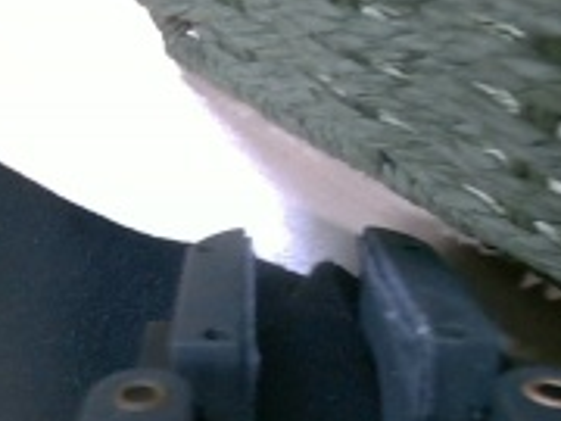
measured depth of the spot at <73, 160>: 15.0cm
point-to-point distance the spot at <522, 207>–the spot at <123, 42>: 10.6cm
estimated depth of the spot at <123, 42>: 16.3cm
the spot at <254, 182> or the spot at <288, 29> farther away: the spot at <254, 182>
the spot at <378, 188> depth from viewpoint: 12.5cm
